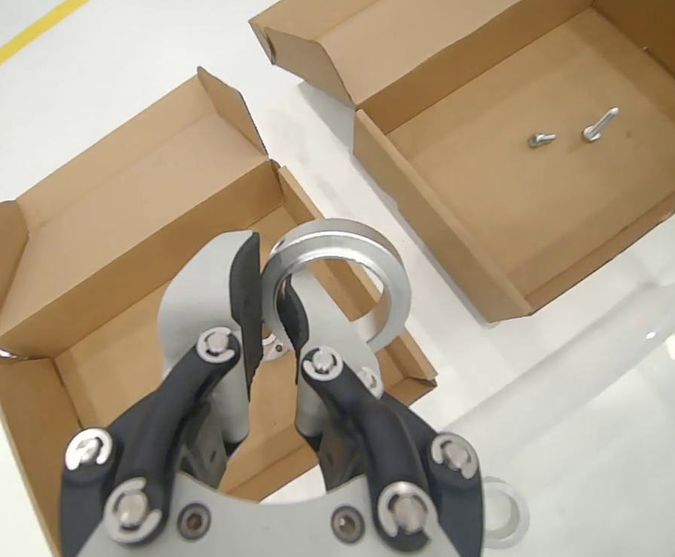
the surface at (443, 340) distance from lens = 341 millimeters
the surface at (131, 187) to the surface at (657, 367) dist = 541 millimeters
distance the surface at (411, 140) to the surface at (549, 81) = 154 millimeters
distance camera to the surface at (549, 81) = 390 millimeters
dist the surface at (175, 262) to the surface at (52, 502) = 228 millimeters
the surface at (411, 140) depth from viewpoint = 377 millimeters
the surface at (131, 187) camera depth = 384 millimeters
